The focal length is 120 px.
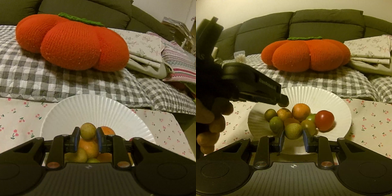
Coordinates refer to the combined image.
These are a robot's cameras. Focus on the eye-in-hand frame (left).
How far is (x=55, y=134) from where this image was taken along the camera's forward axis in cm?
16.5

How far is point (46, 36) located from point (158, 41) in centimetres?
56.2

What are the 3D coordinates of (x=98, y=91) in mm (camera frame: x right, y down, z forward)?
(1, -16, 291)

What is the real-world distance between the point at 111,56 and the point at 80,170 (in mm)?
258

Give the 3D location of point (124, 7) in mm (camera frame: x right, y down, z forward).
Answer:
(197, -622, 634)

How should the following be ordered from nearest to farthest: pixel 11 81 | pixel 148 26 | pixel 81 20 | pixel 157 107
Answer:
pixel 11 81, pixel 81 20, pixel 157 107, pixel 148 26

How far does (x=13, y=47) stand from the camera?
9.60 inches

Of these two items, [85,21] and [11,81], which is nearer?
[11,81]

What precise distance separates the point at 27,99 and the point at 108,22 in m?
0.68

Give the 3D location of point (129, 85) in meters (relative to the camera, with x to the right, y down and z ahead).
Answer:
(0.097, -0.040, 0.363)

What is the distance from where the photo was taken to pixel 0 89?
0.19 m

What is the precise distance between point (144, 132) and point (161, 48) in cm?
49.3

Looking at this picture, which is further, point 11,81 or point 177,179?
point 11,81

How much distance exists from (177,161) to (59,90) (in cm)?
24.2

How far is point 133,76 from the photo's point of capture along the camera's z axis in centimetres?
45.3

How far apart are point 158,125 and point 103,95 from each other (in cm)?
20.1

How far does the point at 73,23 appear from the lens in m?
0.24

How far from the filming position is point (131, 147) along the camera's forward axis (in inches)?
3.71

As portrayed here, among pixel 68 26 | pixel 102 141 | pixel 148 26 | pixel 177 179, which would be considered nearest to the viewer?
pixel 177 179

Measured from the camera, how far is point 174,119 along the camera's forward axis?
37.5 cm

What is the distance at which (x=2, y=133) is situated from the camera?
0.482 ft

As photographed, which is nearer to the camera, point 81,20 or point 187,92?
point 81,20

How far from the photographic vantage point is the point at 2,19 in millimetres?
414
